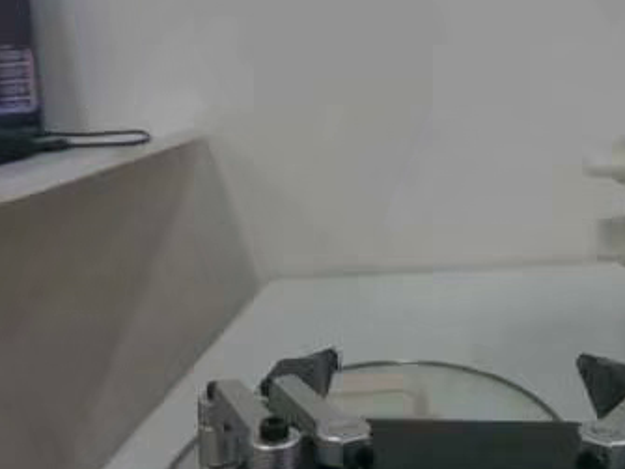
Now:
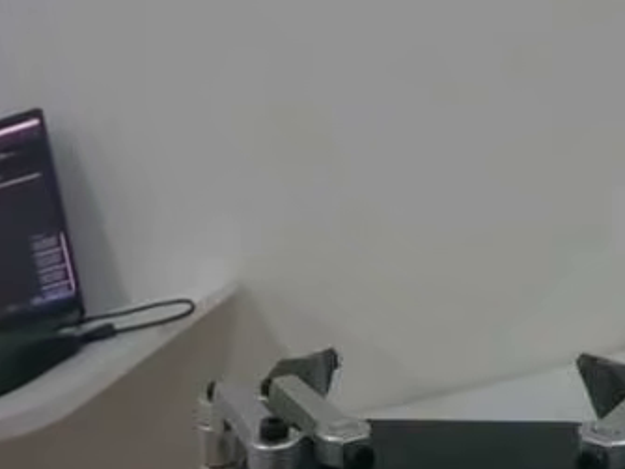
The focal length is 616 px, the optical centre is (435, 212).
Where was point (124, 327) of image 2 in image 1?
[80, 143]
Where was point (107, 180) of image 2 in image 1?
[82, 4]
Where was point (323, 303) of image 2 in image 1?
[278, 166]
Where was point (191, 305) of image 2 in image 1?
[147, 136]
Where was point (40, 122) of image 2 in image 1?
out of view
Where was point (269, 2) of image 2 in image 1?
out of view
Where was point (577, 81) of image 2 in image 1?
out of view
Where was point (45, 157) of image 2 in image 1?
out of view
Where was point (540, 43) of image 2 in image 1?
out of view
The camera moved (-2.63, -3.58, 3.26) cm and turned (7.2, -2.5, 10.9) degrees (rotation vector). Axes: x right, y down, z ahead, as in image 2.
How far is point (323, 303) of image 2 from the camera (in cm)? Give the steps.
Match in image 1: (278, 166)
Lens distortion: small
Without the rotation = (278, 166) rotated by (-7.2, 2.5, -10.9) degrees = (308, 271)
Disparity in y = 271 - 303 = -32 px
Pixels from centre = 271 - 212 = 59 px
Depth = (focal length * move down - pixels from centre * move ahead) / disparity = (616 * (-3.58) - 59 * 3.26) / (-32) = (-2205.28 - 192.34) / (-32) = -2397.62 / (-32) = 74.9 cm
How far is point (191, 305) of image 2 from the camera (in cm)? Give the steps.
Match in image 1: (147, 136)
Lens distortion: small
Without the rotation = (147, 136) rotated by (-7.2, 2.5, -10.9) degrees = (178, 266)
Disparity in y = 266 - 305 = -39 px
Pixels from centre = 266 - 212 = 54 px
Depth = (focal length * move down - pixels from centre * move ahead) / disparity = (616 * (-3.58) - 54 * 3.26) / (-39) = (-2205.28 - 176.04) / (-39) = -2381.32 / (-39) = 61.1 cm
